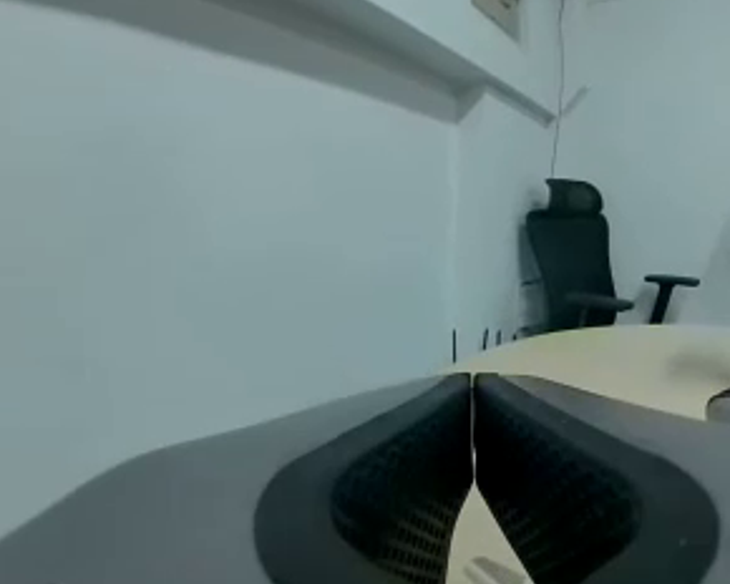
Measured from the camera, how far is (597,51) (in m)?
1.410

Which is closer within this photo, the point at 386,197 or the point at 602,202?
the point at 386,197

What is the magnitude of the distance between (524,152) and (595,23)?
89.7cm

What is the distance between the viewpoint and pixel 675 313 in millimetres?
1460

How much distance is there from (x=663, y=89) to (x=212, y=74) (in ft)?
6.178

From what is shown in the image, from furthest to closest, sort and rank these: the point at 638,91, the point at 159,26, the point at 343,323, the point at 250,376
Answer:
the point at 638,91 → the point at 343,323 → the point at 250,376 → the point at 159,26

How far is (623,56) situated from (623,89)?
0.593 feet

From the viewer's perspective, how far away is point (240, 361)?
2.820 ft

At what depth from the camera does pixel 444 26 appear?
880 mm

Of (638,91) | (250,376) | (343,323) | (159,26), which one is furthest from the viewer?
(638,91)

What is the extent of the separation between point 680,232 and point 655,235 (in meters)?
0.124

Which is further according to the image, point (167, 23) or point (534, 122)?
point (534, 122)

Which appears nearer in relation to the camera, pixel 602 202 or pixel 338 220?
pixel 338 220

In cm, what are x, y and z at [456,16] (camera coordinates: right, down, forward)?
(24.3, -82.5, 91.4)

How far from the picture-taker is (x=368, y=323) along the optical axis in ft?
3.688

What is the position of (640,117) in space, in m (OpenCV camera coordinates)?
(1.315, -0.803, 1.357)

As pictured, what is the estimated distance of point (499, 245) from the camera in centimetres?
144.2

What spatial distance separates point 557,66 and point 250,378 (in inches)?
75.96

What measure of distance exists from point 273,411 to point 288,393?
5.4cm

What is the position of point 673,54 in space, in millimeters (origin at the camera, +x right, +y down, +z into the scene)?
(1441, -1084, 1151)

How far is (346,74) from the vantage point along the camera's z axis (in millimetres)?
886

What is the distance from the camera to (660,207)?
1402 millimetres

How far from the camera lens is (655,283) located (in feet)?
4.915
